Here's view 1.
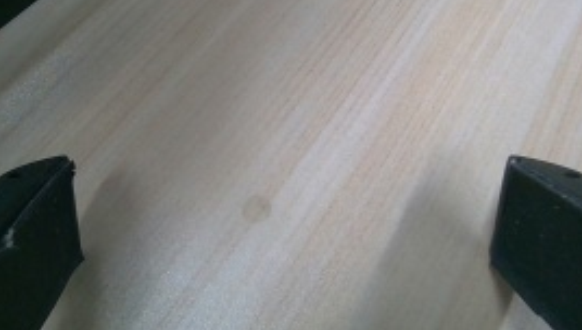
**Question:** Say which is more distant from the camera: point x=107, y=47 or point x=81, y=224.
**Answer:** point x=107, y=47

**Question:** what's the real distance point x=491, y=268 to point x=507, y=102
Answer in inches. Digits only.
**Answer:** 1.7

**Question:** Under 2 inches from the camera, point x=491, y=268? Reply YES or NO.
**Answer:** NO

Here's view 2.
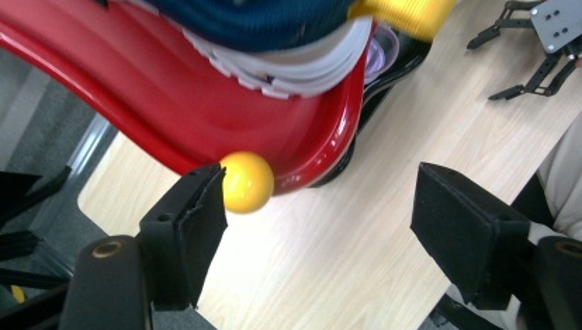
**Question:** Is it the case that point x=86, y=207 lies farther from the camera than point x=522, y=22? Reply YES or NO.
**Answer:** YES

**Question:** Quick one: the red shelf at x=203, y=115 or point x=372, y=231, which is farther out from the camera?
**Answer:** point x=372, y=231

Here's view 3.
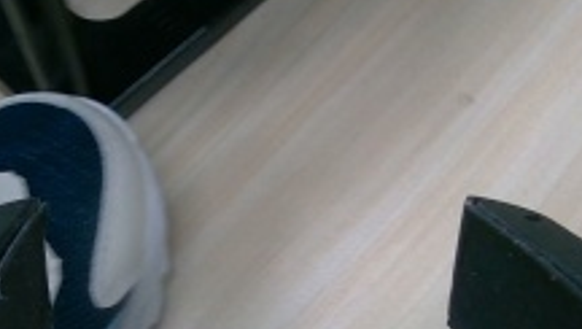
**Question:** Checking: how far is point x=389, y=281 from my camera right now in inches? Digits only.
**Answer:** 7.9

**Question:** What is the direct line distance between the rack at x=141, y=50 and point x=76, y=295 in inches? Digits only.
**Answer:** 4.1

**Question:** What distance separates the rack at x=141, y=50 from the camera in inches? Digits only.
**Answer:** 8.3

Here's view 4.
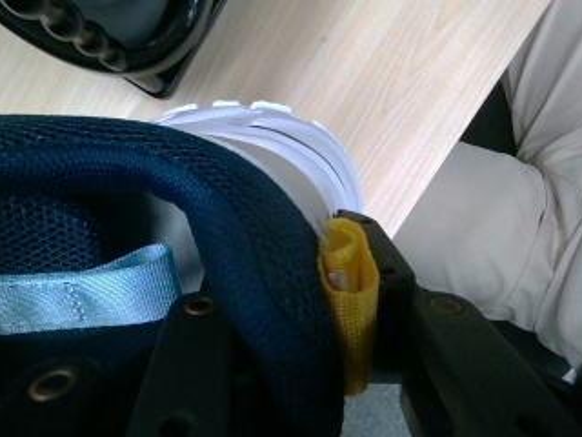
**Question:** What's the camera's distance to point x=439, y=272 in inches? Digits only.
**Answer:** 19.8

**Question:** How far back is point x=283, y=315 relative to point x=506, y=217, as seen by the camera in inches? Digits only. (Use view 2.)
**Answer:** 16.7

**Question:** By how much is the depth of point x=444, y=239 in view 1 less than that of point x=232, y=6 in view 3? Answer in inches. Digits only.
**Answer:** 4.7

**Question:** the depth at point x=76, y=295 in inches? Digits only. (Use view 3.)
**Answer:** 5.5

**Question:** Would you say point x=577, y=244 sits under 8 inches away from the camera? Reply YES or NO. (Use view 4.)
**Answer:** NO

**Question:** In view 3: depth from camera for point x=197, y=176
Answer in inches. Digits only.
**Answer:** 8.1

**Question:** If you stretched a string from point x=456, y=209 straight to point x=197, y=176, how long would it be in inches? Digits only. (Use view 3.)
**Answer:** 3.6

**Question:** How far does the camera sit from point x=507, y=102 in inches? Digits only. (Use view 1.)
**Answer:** 4.9

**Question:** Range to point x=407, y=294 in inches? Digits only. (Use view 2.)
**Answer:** 18.0

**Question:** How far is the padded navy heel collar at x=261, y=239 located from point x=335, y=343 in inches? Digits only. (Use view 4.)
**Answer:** 0.9

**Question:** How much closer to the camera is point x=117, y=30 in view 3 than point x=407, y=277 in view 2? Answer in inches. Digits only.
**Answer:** 9.7

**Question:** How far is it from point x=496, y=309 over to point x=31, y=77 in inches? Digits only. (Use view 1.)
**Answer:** 4.7

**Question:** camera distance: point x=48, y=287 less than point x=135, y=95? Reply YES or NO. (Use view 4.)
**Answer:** YES

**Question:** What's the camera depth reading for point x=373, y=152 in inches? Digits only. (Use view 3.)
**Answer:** 8.7

